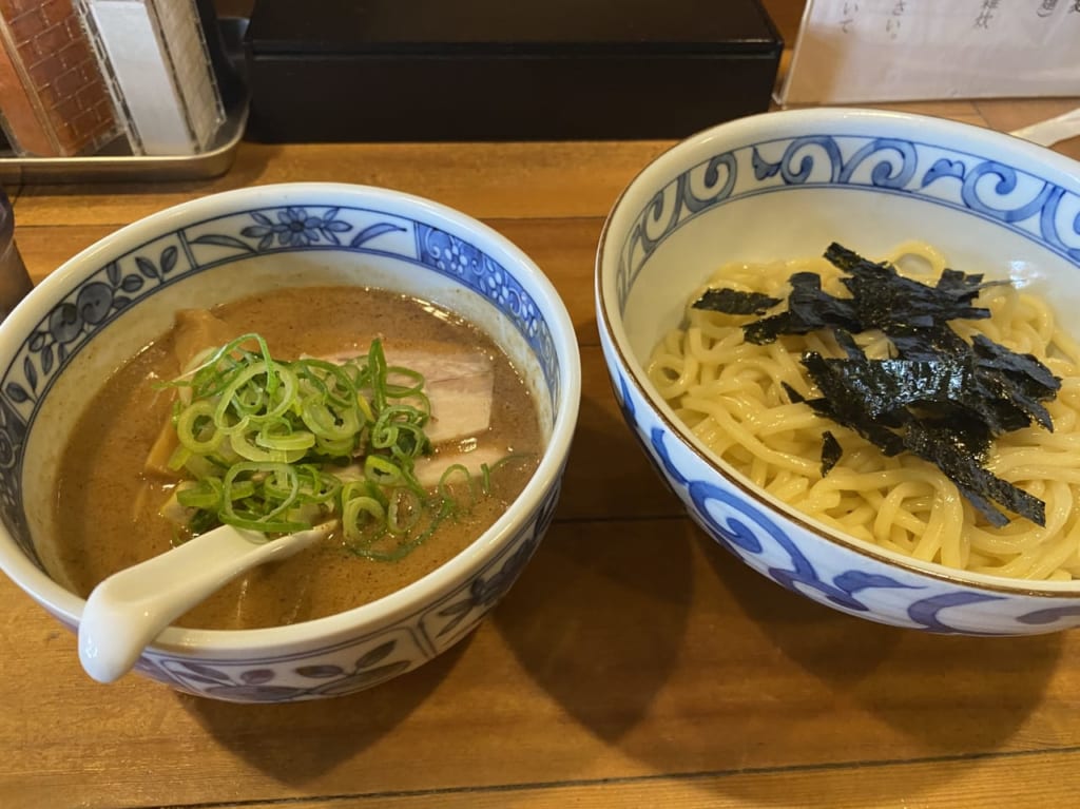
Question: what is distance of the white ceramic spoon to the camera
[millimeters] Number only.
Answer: 328

